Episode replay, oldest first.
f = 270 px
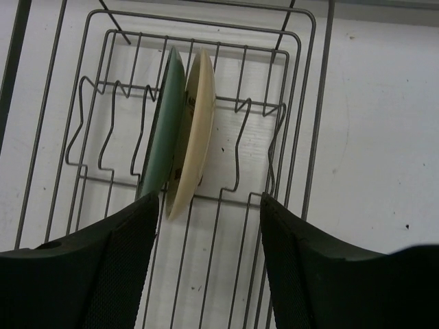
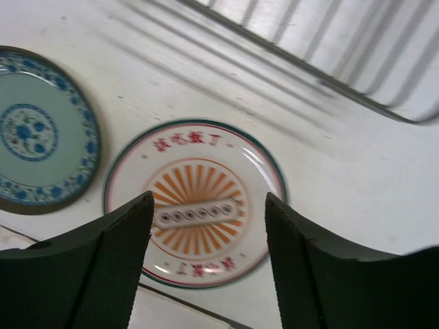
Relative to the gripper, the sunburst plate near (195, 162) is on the left.
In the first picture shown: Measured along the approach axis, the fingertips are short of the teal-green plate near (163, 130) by 5 cm.
